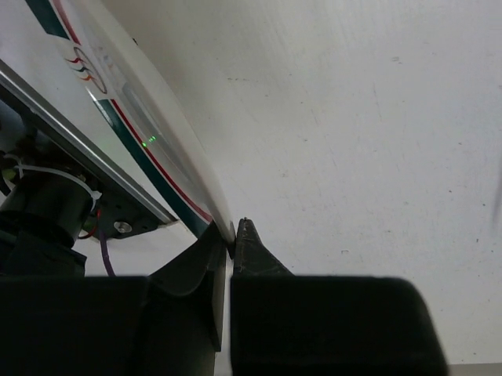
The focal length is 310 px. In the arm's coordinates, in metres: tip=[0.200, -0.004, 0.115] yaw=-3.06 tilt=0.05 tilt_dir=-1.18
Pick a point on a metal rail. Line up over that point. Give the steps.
Metal rail: at (78, 132)
Where the gripper would land: (241, 107)
Error right in the image: about -0.132 m
Error up in the image: about -0.028 m
Image right, in the arm's axes = (cos(yaw), sin(yaw)) = (cos(-3.06), sin(-3.06)) = (-0.997, -0.082)
Image up, in the arm's axes = (-sin(yaw), cos(yaw)) = (0.082, -0.997)
Move = error right * image right + error up * image up = -0.132 * (-0.997, -0.082) + (-0.028) * (0.082, -0.997) = (0.129, 0.039) m
Target = tip + move = (0.200, -0.004) + (0.129, 0.039) = (0.329, 0.035) m
Length of the move = sqrt(0.129^2 + 0.039^2) = 0.135 m
Already lined up (within 0.02 m)? 0.135 >= 0.02, so no
